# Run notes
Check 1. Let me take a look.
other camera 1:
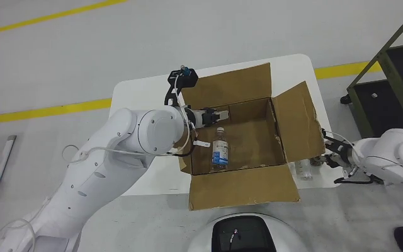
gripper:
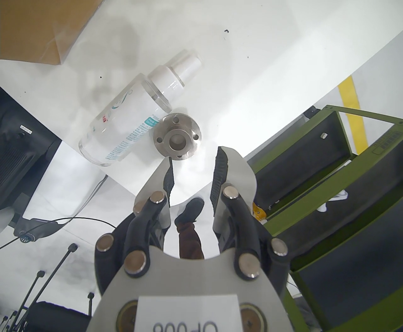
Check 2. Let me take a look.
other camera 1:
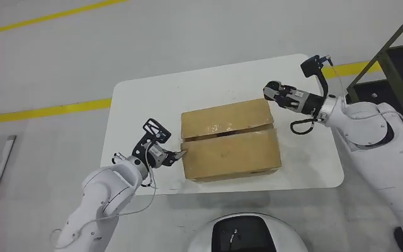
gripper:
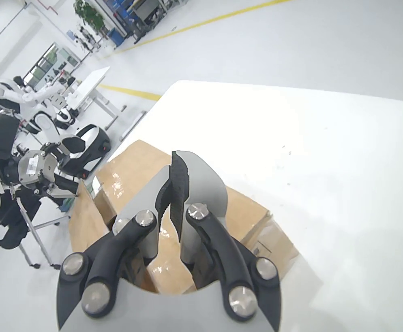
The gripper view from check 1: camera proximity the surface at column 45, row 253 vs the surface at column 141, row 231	The surface at column 141, row 231
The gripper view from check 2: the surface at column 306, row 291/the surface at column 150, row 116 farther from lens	The surface at column 150, row 116
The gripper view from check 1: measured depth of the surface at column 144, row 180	20.7 centimeters
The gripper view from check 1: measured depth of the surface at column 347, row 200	57.9 centimeters
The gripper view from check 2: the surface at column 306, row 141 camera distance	38.6 centimeters
